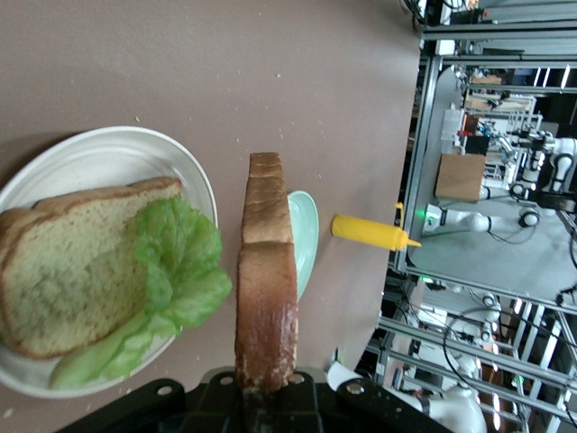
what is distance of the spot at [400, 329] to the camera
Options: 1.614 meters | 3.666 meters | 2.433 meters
1.614 meters
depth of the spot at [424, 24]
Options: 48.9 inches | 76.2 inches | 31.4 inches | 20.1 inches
48.9 inches
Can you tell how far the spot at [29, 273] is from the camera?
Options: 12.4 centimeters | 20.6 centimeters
20.6 centimeters
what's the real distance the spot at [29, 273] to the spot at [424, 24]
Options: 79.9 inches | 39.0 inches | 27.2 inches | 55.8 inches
55.8 inches
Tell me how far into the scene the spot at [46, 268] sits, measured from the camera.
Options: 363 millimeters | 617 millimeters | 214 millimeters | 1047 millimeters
214 millimeters
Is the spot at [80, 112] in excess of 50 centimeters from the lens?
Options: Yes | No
No
